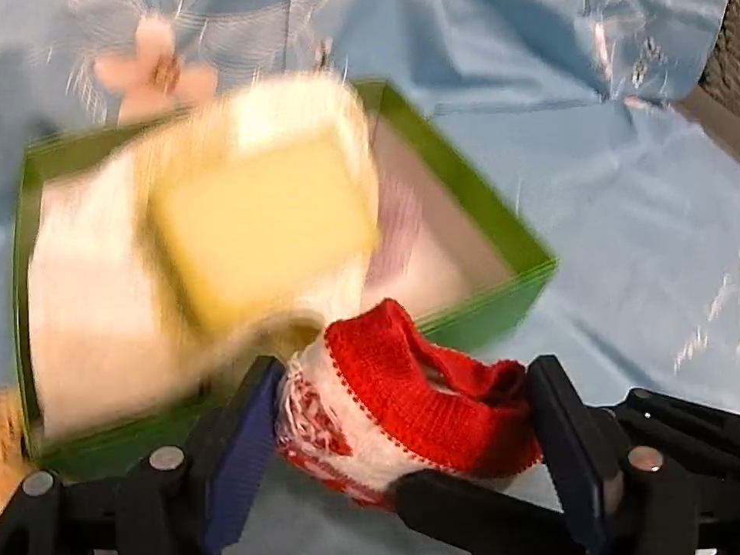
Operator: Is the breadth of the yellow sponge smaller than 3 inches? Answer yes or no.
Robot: yes
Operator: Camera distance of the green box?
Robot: about 12.2 inches
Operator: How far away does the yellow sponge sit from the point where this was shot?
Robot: about 7.1 inches
